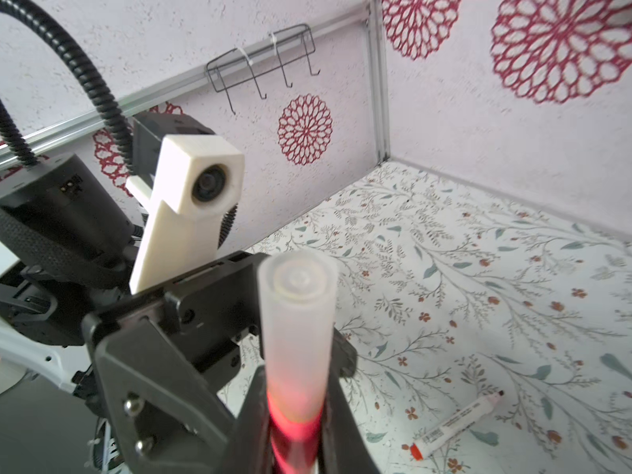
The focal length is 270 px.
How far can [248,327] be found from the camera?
16.9cm

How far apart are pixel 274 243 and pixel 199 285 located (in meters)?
0.522

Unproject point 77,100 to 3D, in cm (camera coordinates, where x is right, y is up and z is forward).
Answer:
(-42.7, 22.8, 43.4)

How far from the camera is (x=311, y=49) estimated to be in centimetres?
59.2

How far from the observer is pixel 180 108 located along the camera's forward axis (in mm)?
525

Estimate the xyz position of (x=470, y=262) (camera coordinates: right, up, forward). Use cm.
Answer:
(27.2, -4.1, 49.4)

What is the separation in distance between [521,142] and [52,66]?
861 millimetres

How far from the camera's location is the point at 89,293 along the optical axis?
17.7 centimetres

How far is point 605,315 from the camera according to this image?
0.388 meters

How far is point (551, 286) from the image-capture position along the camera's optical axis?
430 mm

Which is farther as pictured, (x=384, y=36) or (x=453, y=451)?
(x=384, y=36)

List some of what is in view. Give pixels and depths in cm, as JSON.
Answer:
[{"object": "white marker", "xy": [457, 425], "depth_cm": 33.4}]

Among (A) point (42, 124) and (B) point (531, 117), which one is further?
(B) point (531, 117)

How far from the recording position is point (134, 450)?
106 mm

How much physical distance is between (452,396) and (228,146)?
0.392 m

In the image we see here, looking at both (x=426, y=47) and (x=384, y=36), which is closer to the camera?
(x=426, y=47)

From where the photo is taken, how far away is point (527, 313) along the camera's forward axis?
41.1cm

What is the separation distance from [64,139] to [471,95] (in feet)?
2.612
